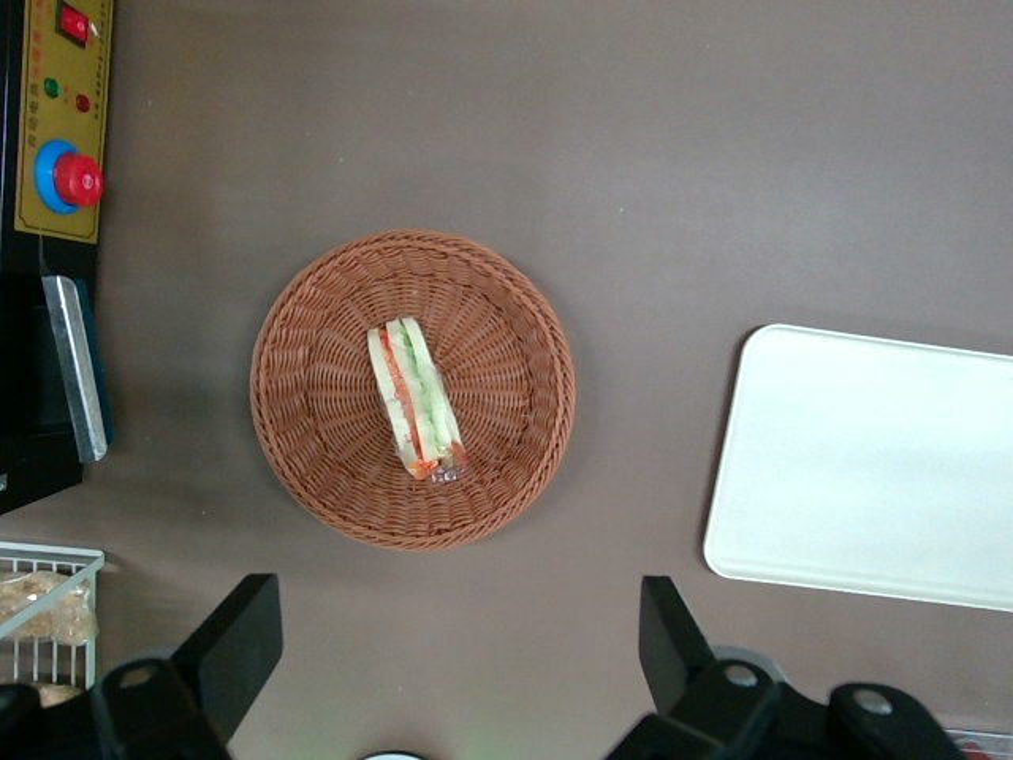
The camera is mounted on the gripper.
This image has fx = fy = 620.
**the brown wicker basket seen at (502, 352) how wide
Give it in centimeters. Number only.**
29.1

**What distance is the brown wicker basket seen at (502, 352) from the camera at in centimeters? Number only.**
58.8

